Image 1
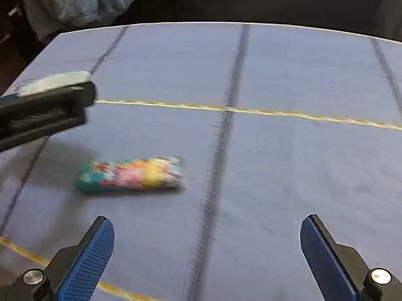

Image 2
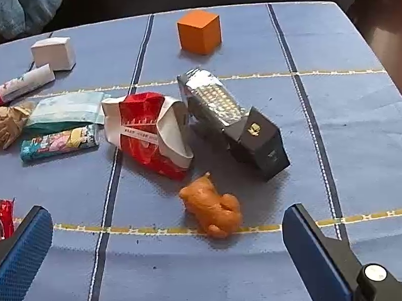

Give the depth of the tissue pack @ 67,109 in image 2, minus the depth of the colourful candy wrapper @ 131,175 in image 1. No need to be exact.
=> 11 cm.
